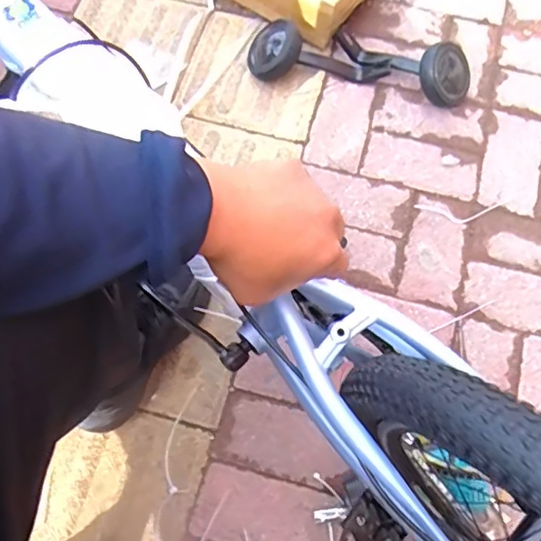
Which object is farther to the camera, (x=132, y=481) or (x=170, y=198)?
(x=132, y=481)

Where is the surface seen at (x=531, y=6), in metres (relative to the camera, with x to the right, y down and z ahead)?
(0.523, -0.527, 1.129)

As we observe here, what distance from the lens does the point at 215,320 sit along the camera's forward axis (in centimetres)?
82.3

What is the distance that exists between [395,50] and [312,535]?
2.839 feet

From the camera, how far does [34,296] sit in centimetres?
31.3

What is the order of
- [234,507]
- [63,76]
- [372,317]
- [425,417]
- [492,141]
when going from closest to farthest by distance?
[425,417]
[372,317]
[63,76]
[234,507]
[492,141]

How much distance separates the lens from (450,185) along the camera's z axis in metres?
0.962

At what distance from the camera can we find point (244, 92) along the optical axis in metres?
1.040

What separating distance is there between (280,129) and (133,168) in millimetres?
721

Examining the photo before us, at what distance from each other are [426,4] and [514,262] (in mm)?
573

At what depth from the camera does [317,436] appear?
0.791 metres

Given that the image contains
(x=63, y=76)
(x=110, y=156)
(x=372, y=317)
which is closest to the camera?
(x=110, y=156)

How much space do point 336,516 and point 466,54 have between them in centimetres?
85.9

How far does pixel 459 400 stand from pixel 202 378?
49.9 centimetres

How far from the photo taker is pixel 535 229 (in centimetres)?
93.4

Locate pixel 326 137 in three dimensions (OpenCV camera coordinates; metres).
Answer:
(0.099, -0.235, 0.999)

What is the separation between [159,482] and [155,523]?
0.167 ft

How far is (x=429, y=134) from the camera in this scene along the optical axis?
101.5 centimetres

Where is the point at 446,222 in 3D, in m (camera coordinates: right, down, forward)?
(0.293, -0.080, 0.939)

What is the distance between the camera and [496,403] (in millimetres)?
370

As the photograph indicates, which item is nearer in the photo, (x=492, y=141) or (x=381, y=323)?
(x=381, y=323)

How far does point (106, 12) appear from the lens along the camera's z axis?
1.159 m
